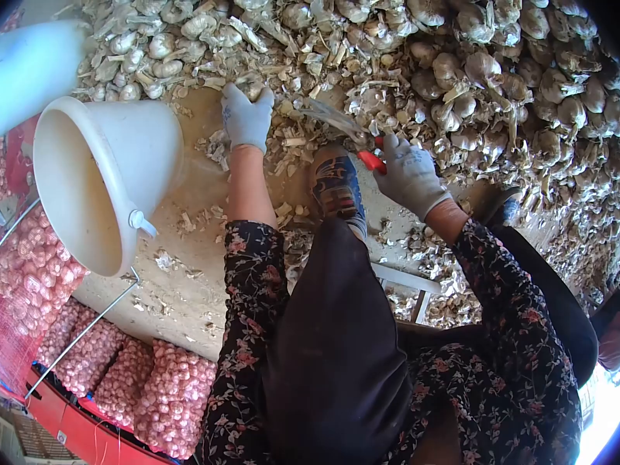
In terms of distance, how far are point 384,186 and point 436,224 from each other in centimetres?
9.9

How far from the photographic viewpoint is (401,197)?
324mm

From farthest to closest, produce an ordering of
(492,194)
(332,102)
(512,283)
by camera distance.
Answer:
(492,194), (332,102), (512,283)

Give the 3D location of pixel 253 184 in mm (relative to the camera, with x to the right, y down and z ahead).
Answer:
(-77, -66, 318)

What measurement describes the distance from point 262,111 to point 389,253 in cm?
42.5

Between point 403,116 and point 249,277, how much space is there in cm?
36.5

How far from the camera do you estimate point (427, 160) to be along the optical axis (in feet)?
1.074

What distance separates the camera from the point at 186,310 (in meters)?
0.813

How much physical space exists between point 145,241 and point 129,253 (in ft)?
1.404

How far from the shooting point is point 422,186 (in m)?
0.304

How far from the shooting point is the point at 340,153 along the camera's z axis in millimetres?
412

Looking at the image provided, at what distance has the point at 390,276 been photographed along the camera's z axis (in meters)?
0.569

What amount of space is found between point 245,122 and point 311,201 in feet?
0.764

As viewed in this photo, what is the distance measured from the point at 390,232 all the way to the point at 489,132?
0.314m

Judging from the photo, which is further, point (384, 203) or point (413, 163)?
point (384, 203)

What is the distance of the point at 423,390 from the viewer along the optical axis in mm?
173

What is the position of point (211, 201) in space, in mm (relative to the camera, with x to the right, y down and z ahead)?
(-226, -73, 516)

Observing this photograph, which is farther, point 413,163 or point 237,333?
point 413,163

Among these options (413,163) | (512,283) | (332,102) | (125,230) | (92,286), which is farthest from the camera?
(92,286)

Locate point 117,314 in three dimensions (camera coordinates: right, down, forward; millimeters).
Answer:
(-1139, 480, 1010)

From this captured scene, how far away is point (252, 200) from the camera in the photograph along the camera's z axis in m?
0.316

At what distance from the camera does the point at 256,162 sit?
1.054ft

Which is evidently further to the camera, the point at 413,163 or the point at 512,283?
the point at 413,163
